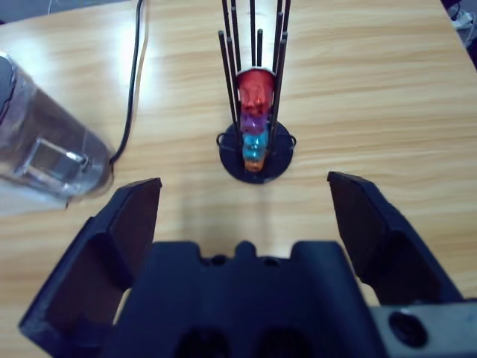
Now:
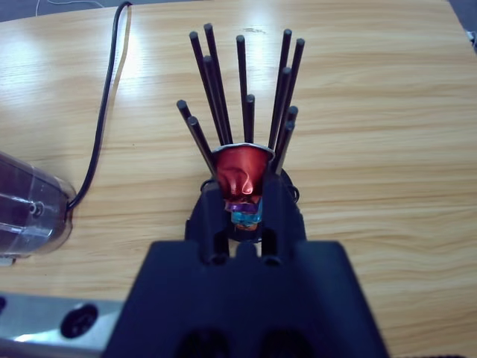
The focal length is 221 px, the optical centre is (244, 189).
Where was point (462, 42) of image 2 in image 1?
[437, 15]
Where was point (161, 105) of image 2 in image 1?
[179, 79]
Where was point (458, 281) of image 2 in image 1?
[432, 209]
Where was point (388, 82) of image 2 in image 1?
[372, 51]
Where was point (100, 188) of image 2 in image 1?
[134, 146]
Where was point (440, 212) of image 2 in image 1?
[415, 155]
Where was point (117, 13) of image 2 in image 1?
[138, 5]
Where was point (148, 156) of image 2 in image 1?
[171, 120]
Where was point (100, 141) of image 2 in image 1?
[131, 110]
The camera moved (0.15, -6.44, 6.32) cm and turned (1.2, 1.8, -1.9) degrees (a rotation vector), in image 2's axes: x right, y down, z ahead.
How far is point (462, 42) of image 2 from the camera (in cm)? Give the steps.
Match in image 1: (437, 15)
Lens distortion: too large to triangulate
Depth ≈ 35.7 cm
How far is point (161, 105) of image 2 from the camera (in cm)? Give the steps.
Match in image 1: (179, 79)
Lens distortion: small
Corrected for the turn = (179, 79) rotated by (-1.2, -1.8, 1.9) degrees = (176, 82)
Parallax in y = 82 - 105 = -23 px
Pixels from centre = 82 - 189 = -107 px
Depth = (focal length × move down - pixels from centre × move ahead) / parallax = (221 × (-6.44) - (-107) × 6.32) / (-23) = (-1423.24 - (-676.24)) / (-23) = -747 / (-23) = 32.5 cm
